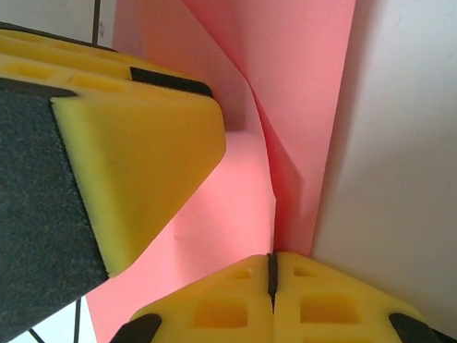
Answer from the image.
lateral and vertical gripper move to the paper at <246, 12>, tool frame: Left by 0.7 cm, then up by 6.0 cm.
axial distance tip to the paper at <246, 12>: 3.4 cm.
